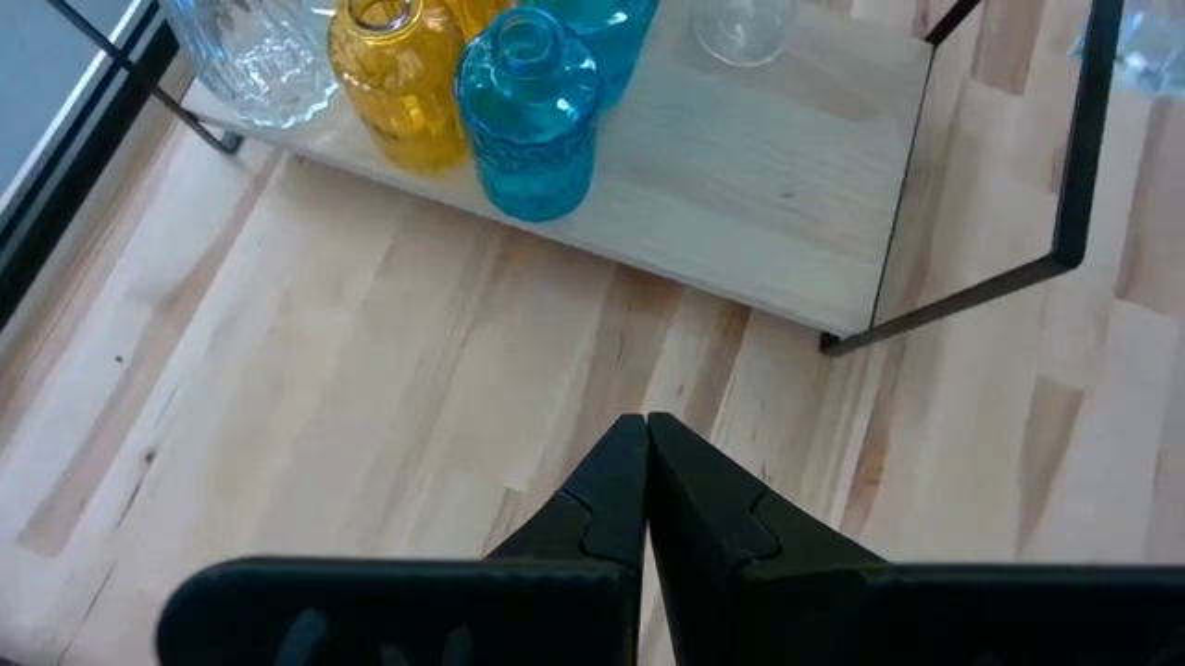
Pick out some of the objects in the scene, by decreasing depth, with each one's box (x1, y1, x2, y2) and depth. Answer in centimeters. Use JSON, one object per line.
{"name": "clear glass object", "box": [161, 0, 337, 128], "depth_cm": 31.6}
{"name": "yellow glass bottle", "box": [328, 0, 467, 172], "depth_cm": 25.0}
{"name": "blue glass bottle", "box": [457, 7, 600, 222], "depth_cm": 24.0}

